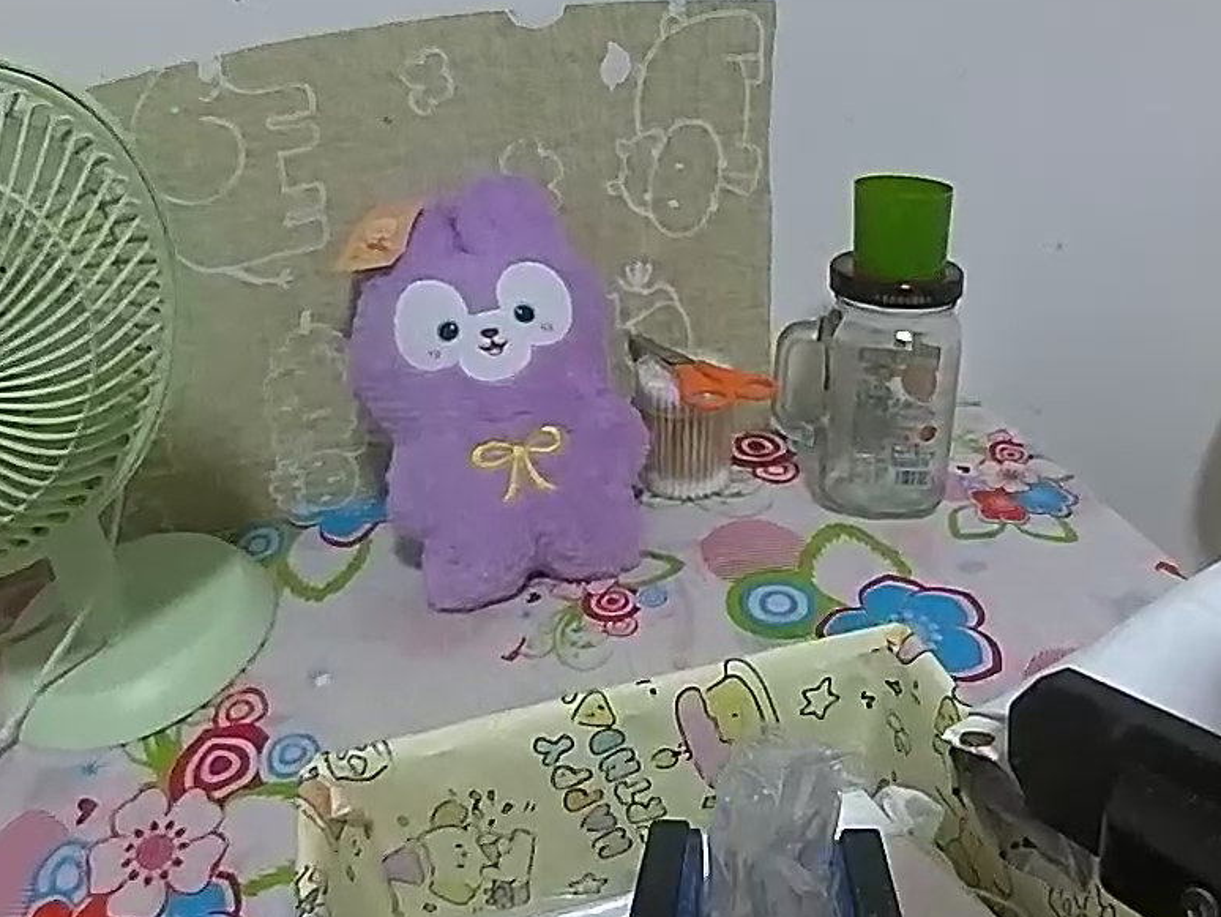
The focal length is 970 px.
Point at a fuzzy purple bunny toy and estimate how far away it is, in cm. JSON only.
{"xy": [483, 340], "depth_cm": 45.4}
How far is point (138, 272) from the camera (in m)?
0.293
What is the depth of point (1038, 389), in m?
0.719
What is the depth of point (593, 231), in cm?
53.8
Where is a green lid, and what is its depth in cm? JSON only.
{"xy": [903, 220], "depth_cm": 46.3}
